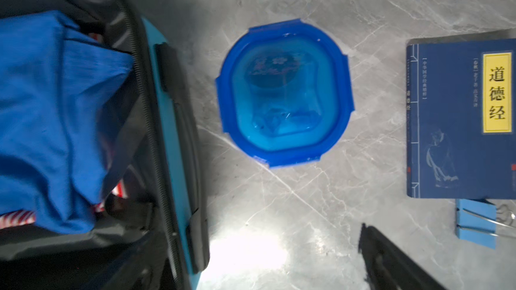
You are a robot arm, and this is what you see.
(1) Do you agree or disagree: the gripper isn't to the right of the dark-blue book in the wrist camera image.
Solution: Agree
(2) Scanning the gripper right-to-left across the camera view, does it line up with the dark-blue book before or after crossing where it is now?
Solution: Before
